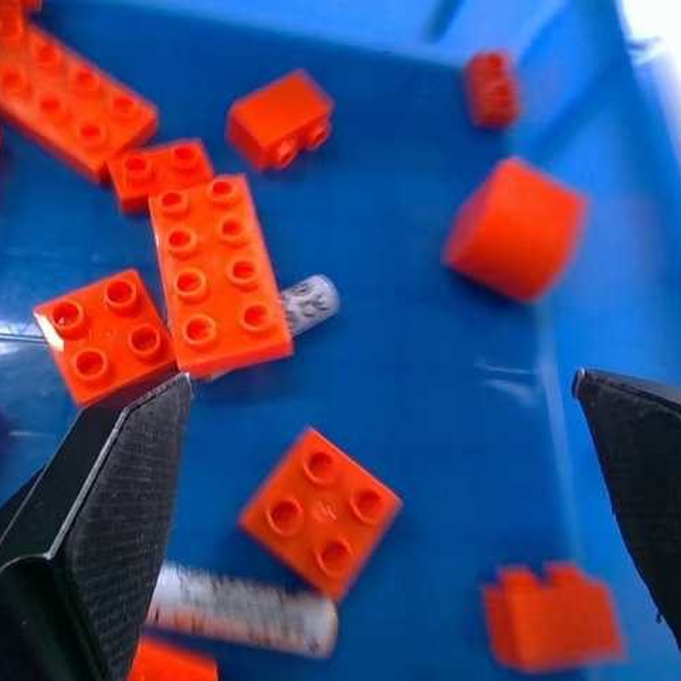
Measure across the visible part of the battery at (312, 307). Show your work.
Physical size ≈ 1.3 cm
Edge pixels: (300, 283), (319, 322)
Size in pixels = √((319 - 300)² + (322 - 283)²) = 43 px
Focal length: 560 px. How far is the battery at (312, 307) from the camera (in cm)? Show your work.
Depth = focal length × physical size / size in pixels = 560 × 1.3 / 43 = 16.9 cm
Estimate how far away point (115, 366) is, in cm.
14.4
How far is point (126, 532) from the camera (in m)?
0.07
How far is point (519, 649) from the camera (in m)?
0.14
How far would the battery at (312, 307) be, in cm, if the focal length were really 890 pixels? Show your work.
Depth = focal length × physical size / size in pixels = 890 × 1.3 / 43 = 26.9 cm
